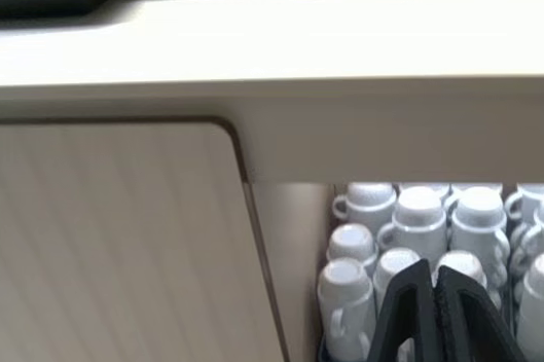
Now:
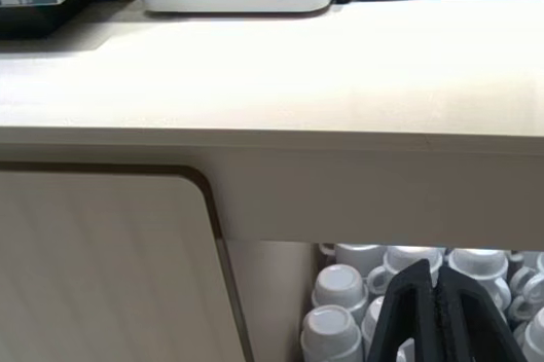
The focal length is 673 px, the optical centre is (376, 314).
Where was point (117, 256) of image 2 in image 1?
[156, 202]
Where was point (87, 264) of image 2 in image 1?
[130, 211]
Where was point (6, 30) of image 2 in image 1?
[53, 8]
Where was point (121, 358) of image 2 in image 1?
[158, 301]
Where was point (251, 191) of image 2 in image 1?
[274, 137]
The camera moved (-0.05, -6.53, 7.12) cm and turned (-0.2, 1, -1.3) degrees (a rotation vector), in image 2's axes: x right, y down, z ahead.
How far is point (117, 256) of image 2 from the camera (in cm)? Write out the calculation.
Match in image 1: (156, 202)
Lens distortion: small
With the camera's turn undone = (156, 202) rotated by (0.2, -1, 1.3) degrees = (145, 194)
Parallax in y = 194 − 256 = -62 px
Pixels from centre = 194 − 314 = -120 px
Depth = (focal length × move down − pixels from centre × move ahead) / parallax = (673 × (-6.53) − (-120) × 7.12) / (-62) = (-4394.69 − (-854.4)) / (-62) = -3540.29 / (-62) = 57.1 cm
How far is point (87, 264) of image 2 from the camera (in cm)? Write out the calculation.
Match in image 1: (130, 211)
Lens distortion: small
With the camera's turn undone = (130, 211) rotated by (0.2, -1, 1.3) degrees = (119, 202)
Parallax in y = 202 − 264 = -62 px
Pixels from centre = 202 − 314 = -112 px
Depth = (focal length × move down − pixels from centre × move ahead) / parallax = (673 × (-6.53) − (-112) × 7.12) / (-62) = (-4394.69 − (-797.44)) / (-62) = -3597.25 / (-62) = 58.0 cm
